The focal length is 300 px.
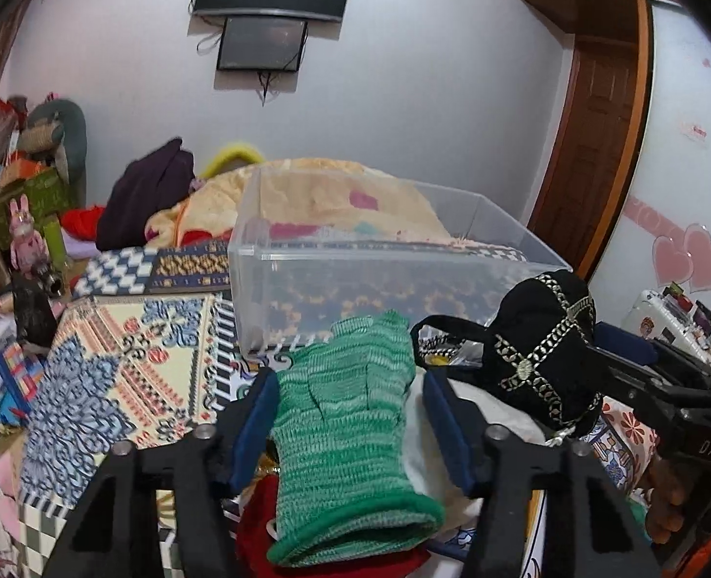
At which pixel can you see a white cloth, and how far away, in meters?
[425,450], 0.103 meters

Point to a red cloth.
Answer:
(313, 577)

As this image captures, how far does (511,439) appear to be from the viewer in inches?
2.69

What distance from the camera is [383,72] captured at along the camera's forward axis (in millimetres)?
1303

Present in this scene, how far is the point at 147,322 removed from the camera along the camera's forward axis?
0.182 m

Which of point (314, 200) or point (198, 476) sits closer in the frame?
point (198, 476)

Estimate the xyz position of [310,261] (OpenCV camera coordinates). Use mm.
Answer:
(-22, -14, 149)

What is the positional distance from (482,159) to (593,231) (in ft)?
3.028

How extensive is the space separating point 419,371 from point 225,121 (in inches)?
61.48

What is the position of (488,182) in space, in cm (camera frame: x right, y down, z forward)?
(95.4, -76.8, 191.7)

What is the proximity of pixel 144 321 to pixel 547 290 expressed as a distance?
26.3 centimetres

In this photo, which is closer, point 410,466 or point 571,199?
point 410,466

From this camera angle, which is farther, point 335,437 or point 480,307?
point 480,307

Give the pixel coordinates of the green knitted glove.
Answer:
(346,436)

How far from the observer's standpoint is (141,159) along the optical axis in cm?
72.7

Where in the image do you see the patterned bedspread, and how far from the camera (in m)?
[107, 372], 0.140 m

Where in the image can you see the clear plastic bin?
(380, 270)

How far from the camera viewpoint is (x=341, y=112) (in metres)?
1.389

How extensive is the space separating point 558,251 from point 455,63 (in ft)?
4.910

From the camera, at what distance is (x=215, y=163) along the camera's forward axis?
4.324 feet

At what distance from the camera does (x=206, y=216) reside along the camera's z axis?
2.004ft

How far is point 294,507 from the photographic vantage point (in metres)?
0.076
